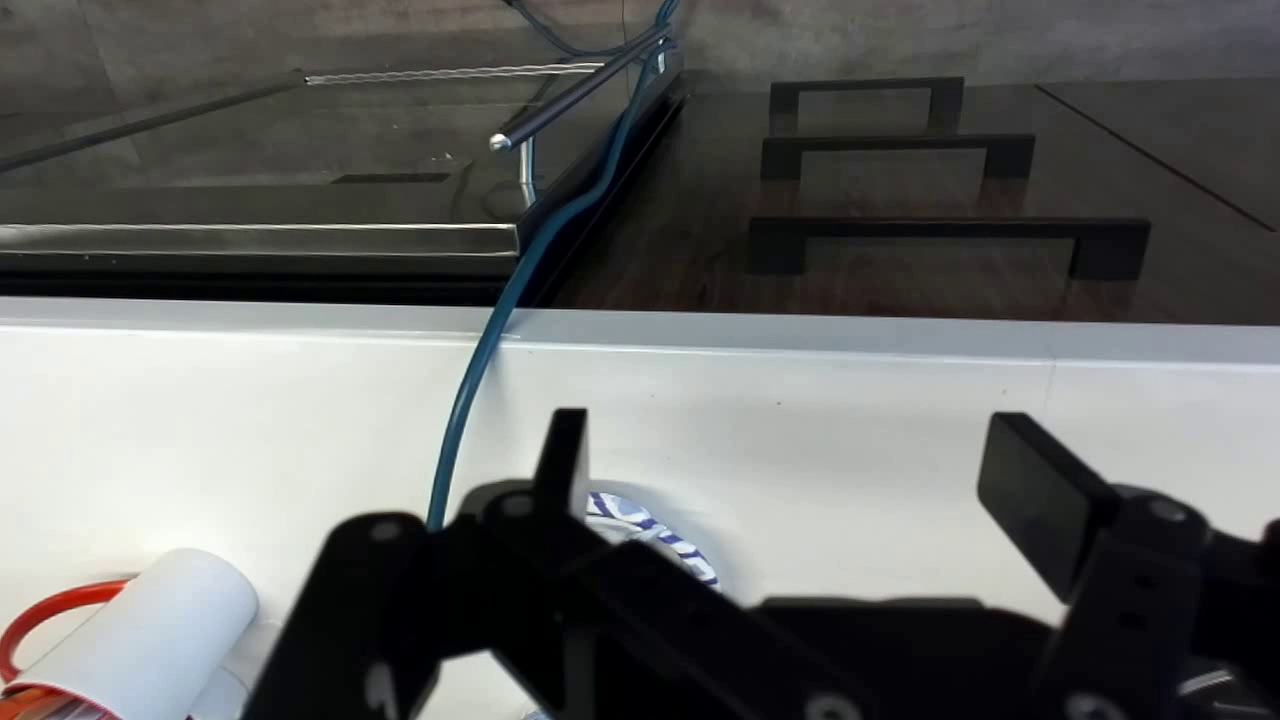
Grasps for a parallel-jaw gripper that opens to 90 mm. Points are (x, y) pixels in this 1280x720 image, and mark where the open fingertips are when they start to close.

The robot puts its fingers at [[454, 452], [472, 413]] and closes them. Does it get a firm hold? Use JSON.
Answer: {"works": false, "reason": "too_narrow"}

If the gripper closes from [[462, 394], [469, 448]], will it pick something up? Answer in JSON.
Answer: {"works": false, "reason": "too_narrow"}

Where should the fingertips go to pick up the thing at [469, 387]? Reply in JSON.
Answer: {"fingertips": [[442, 399], [497, 417]]}

